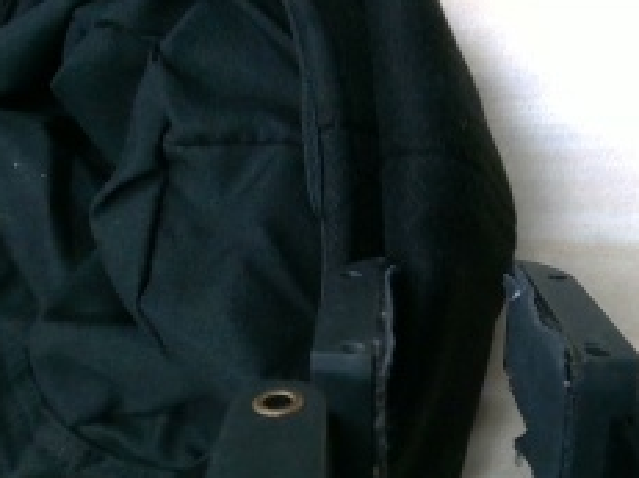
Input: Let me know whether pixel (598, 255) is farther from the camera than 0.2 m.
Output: no
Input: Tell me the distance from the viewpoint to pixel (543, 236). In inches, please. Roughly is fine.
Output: 6 in
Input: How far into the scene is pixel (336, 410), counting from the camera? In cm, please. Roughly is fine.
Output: 7 cm
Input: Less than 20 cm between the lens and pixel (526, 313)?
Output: yes
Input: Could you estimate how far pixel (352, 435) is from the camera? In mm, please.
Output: 74 mm
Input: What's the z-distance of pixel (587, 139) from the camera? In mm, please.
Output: 155 mm
